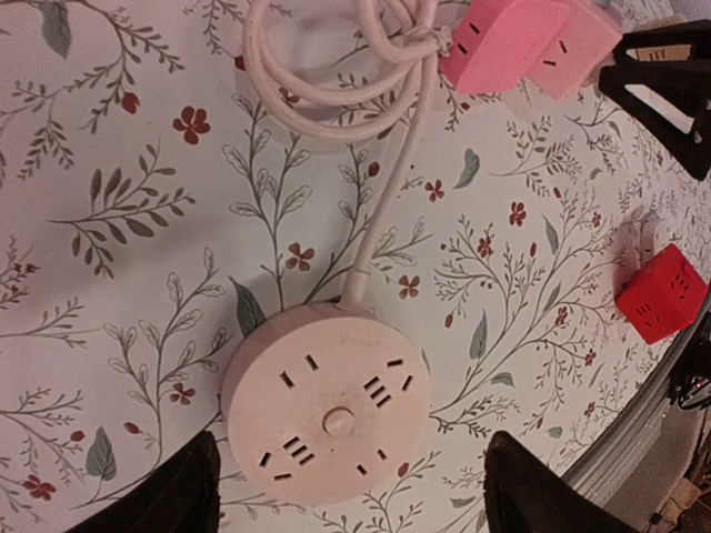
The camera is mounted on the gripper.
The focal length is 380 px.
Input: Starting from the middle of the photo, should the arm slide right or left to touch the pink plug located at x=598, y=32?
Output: right
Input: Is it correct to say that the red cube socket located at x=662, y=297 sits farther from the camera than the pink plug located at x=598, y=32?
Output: yes
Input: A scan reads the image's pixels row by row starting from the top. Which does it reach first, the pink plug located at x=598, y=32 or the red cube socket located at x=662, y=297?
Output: the pink plug
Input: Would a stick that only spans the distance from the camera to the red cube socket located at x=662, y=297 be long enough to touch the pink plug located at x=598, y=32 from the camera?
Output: yes
